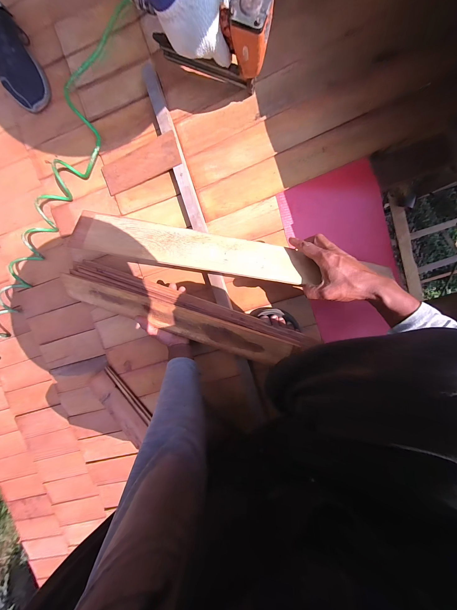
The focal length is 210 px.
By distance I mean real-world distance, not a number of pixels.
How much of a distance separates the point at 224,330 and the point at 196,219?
0.918 feet

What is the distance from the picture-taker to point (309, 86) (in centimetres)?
47.7

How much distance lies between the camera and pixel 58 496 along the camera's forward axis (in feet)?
2.456

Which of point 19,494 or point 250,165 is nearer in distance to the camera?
point 250,165

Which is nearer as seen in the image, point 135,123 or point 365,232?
point 365,232

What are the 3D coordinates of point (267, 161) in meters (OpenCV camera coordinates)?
(0.093, -0.338, 0.508)

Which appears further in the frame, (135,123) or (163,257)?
(135,123)

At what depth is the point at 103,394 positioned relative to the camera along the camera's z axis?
62.2 centimetres

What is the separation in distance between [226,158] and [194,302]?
0.357 meters

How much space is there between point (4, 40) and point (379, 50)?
0.860 meters

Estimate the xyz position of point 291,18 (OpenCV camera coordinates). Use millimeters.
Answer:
(134, -608, 456)

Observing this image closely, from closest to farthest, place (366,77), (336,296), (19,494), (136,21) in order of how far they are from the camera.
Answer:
(336,296) → (366,77) → (136,21) → (19,494)

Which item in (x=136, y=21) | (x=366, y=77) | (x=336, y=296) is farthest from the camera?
(x=136, y=21)

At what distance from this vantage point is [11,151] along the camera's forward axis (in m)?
0.594

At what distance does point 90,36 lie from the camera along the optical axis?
547 millimetres

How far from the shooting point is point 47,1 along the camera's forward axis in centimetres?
54.4

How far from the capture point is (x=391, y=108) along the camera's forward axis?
1.497 feet

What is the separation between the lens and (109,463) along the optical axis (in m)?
0.724

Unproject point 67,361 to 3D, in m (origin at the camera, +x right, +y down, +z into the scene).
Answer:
(-0.496, 0.173, 0.661)

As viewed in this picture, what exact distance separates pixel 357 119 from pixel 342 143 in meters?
0.054

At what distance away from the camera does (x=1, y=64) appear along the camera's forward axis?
0.531 metres

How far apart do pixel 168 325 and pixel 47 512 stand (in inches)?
35.45

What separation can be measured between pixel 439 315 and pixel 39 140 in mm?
978
